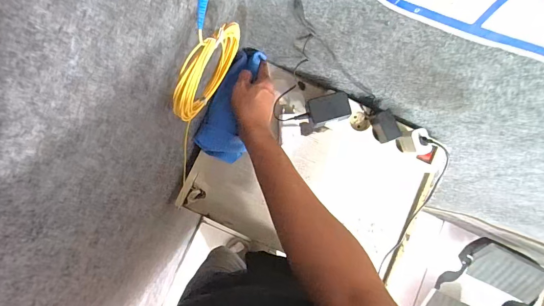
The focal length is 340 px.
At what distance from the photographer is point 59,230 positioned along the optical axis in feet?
0.826

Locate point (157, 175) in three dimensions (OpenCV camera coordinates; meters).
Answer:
(-0.147, 0.029, 0.441)

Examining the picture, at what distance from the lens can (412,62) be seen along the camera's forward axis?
16.42 inches

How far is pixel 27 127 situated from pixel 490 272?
4.753 feet

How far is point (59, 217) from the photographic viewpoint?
0.795ft

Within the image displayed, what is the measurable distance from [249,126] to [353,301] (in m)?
0.266

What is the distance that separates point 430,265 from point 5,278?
1575 millimetres

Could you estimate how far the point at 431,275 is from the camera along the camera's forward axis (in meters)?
1.464

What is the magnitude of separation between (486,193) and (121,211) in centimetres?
79.9

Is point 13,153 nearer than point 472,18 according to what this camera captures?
Yes

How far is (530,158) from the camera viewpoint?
1.756 ft

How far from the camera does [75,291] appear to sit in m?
0.338

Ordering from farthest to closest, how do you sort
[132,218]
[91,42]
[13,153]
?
[132,218], [91,42], [13,153]

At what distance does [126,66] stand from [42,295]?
19.6 centimetres

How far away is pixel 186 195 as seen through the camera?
0.584 meters

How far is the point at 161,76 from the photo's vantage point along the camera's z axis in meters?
0.306

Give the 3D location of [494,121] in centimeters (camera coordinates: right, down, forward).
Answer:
(30.6, -4.3, 47.1)

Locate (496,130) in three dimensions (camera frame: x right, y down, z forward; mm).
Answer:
(323, -32, 494)

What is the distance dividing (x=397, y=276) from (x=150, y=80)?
63.00 inches

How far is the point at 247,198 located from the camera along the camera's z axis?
60.4 cm

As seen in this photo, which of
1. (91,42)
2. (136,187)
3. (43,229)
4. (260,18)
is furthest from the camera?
(260,18)

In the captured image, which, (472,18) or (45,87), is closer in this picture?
(45,87)
